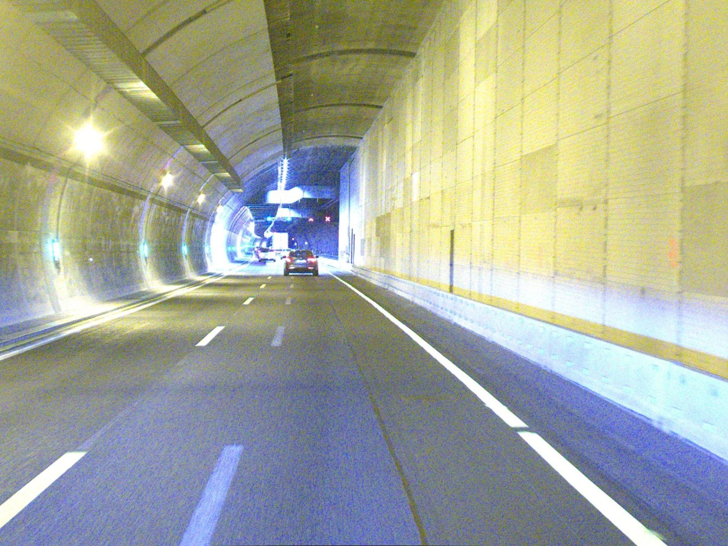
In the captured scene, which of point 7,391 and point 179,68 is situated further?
point 179,68

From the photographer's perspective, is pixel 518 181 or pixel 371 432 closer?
pixel 371 432

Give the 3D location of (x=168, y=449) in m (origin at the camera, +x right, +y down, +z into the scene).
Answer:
(-1.44, 1.30, 11.51)

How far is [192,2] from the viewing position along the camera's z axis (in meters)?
31.0

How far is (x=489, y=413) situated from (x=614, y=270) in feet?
20.8

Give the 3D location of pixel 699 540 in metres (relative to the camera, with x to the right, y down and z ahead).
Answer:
(1.74, 1.37, 8.11)

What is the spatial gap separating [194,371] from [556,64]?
9.49 metres

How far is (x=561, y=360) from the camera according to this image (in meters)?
18.6

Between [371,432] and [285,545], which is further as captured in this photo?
[371,432]

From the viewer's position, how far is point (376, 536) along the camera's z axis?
8.08m

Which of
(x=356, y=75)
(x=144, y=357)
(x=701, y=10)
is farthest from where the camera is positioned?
(x=356, y=75)

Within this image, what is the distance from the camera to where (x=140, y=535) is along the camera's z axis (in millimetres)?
8026

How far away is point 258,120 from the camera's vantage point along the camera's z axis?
62177 mm

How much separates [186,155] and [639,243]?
36.1 meters

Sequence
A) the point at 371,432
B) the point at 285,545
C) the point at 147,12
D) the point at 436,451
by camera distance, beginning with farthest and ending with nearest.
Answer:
the point at 147,12, the point at 371,432, the point at 436,451, the point at 285,545

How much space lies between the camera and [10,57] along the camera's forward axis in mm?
23672

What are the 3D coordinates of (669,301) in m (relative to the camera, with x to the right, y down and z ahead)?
(3.25, 0.31, 16.64)

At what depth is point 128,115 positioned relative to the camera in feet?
121

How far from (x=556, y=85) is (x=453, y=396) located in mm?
10781

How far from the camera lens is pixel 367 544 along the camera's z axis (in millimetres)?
7889

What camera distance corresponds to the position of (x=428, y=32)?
159 ft

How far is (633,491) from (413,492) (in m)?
1.34

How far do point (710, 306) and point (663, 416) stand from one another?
2.01m
